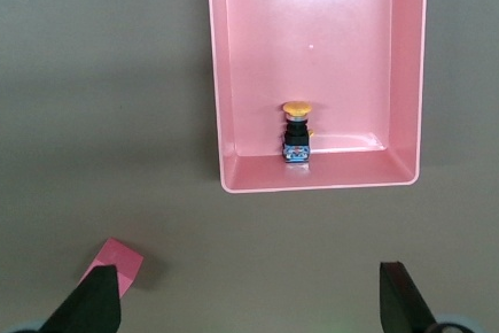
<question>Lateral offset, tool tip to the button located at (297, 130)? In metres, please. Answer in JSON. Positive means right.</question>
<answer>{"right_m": 0.040}</answer>
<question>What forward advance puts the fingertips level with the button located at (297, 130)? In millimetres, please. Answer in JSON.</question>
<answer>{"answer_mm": 432}</answer>
